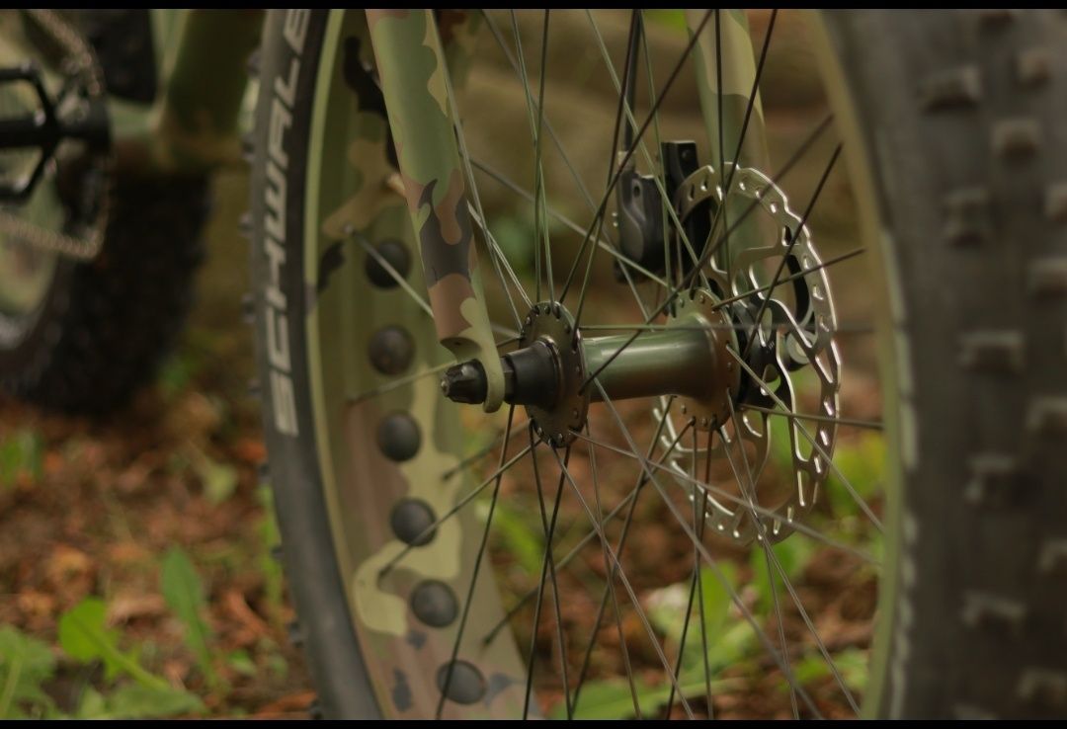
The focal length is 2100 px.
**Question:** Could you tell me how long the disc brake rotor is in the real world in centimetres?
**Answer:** 17.5 centimetres

